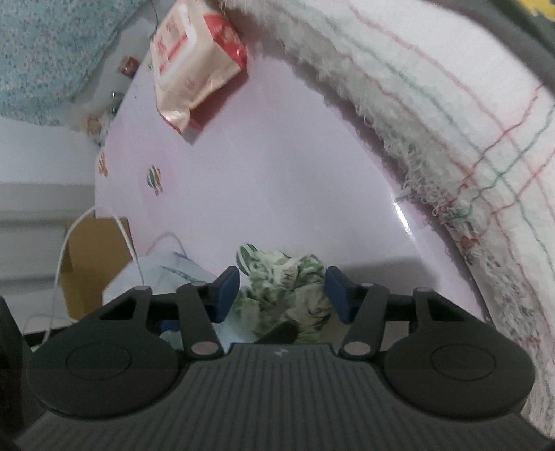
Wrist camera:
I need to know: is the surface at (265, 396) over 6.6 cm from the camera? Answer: no
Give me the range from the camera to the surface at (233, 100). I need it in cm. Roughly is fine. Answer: approximately 21 cm
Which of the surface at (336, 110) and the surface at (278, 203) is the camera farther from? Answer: the surface at (278, 203)
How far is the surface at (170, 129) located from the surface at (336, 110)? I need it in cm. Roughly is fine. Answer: approximately 22 cm
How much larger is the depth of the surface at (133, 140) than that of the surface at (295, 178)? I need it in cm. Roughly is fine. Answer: approximately 20 cm
